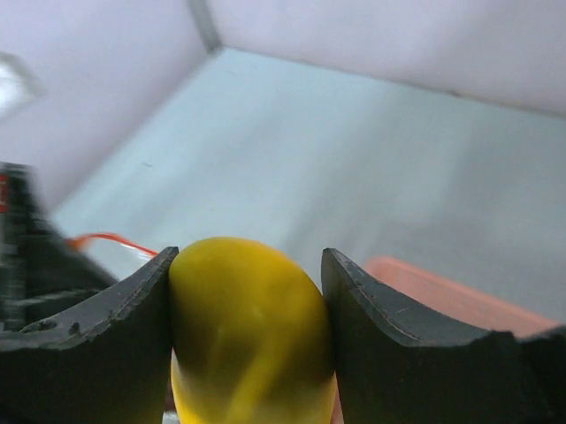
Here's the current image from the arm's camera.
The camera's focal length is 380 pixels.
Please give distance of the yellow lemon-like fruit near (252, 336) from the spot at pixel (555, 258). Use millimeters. 455 mm.
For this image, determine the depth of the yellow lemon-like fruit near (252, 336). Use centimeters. 10.4 cm.
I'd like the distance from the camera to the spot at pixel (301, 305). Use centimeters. 11.1 cm.
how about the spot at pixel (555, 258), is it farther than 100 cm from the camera No.
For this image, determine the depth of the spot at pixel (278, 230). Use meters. 0.538 m.
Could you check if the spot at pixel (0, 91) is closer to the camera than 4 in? No.
